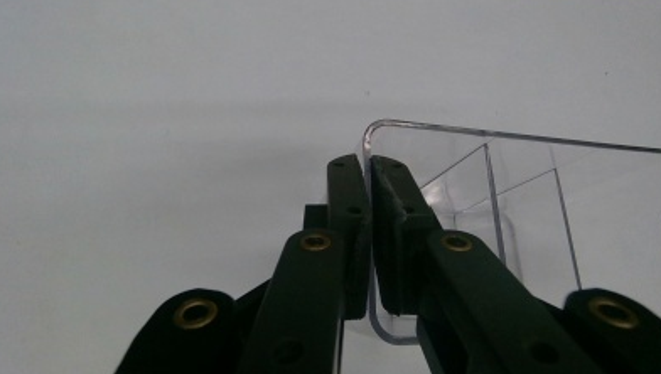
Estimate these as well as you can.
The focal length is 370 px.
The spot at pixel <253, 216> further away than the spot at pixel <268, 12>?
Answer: no
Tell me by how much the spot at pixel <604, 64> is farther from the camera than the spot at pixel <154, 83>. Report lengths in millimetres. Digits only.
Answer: 82
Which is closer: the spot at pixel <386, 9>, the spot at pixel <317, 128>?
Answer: spot at pixel <317, 128>
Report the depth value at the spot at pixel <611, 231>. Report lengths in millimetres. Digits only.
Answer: 238
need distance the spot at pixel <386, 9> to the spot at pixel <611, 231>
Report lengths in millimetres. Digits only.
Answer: 217
